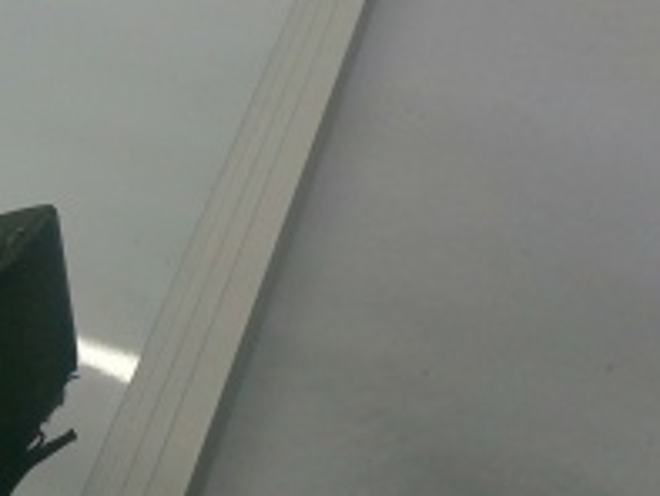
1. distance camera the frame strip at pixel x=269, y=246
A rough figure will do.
roughly 6 inches
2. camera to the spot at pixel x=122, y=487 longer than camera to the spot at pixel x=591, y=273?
no
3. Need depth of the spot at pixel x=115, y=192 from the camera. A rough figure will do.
roughly 6 inches
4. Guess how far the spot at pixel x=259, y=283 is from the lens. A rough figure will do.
roughly 6 inches
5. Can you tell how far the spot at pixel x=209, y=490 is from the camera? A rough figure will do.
roughly 5 inches
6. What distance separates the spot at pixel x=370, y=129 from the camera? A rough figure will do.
roughly 7 inches
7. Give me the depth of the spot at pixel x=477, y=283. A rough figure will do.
roughly 6 inches
